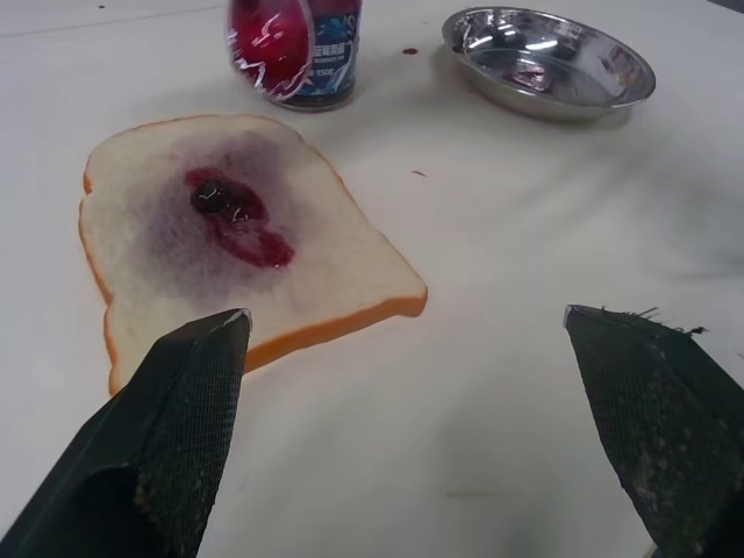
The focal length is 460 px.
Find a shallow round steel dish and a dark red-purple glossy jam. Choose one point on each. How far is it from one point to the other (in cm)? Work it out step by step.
Shallow round steel dish: pixel (550, 59), depth ≈ 34.5 cm
Dark red-purple glossy jam: pixel (235, 215), depth ≈ 18.3 cm
Gap across the image ≈ 23.8 cm
Depth gap = 34.5 - 18.3 = 16.2 cm
Straight-line distance = √(gap across the image² + depth gap²) = √(23.8² + 16.2²) = 28.8 cm
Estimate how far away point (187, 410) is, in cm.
6.8
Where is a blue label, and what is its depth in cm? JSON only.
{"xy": [333, 56], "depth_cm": 24.2}
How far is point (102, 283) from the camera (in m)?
0.155
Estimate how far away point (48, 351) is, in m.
0.147
